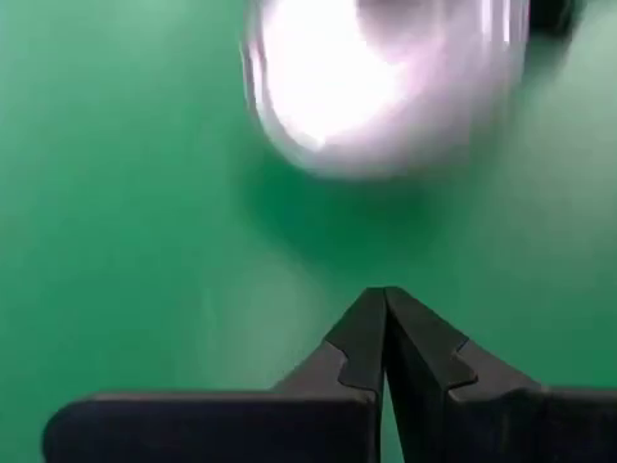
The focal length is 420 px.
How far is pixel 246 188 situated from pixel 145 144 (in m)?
0.038

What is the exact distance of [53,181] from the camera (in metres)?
0.135

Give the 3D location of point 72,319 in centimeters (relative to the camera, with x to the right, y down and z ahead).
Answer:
(-6.0, 2.2, 11.1)

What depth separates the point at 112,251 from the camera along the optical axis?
124mm

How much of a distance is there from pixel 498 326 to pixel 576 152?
121mm

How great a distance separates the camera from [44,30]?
0.173m

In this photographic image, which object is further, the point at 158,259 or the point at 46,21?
the point at 46,21

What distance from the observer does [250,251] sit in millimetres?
132

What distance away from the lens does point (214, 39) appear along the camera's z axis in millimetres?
192

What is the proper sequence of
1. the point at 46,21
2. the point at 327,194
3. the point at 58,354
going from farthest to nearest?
1. the point at 46,21
2. the point at 327,194
3. the point at 58,354

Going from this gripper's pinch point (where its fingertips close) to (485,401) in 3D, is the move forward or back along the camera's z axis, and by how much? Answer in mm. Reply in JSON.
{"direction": "back", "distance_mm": 63}

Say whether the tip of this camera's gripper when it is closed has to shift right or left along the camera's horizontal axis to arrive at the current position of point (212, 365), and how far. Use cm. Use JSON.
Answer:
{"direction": "left", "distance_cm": 4.5}

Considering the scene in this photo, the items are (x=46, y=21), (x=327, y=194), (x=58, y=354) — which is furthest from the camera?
(x=46, y=21)

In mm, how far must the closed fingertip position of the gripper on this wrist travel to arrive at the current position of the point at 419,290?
33

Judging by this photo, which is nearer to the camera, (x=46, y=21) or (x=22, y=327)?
(x=22, y=327)

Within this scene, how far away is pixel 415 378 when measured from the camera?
0.071 m

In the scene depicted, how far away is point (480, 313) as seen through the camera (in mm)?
136

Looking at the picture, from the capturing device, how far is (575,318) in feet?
0.466

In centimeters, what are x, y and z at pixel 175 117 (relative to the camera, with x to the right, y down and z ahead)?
(-4.9, -4.2, 16.0)

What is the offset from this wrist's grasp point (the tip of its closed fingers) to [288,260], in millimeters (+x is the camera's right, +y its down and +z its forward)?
(-27, -11, 25)

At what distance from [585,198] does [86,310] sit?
200mm

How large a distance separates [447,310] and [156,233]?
9.5cm

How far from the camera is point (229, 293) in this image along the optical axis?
12.2 centimetres

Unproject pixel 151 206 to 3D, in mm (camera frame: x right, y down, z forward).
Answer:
(-49, -8, 135)

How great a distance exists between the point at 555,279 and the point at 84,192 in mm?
167

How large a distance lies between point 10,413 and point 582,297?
17.8cm
